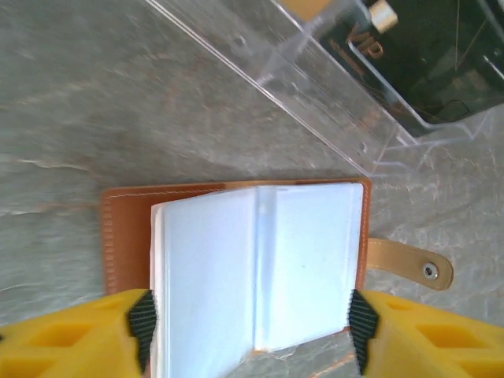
Question: Lateral offset, tool tip to the leather strap near x=424, y=267?
[a] left by 0.096 m [b] right by 0.096 m
Answer: [b]

Question: How far is it, along the gripper's heading, from the fingertips to the leather strap near x=424, y=267?
[a] 0.068 m [b] 0.287 m [c] 0.109 m [d] 0.177 m
Answer: [a]

